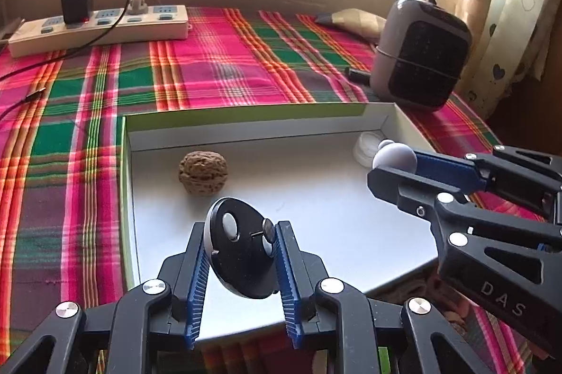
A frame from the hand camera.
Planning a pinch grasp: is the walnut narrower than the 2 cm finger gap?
No.
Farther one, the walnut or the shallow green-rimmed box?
The shallow green-rimmed box.
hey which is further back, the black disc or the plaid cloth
The plaid cloth.
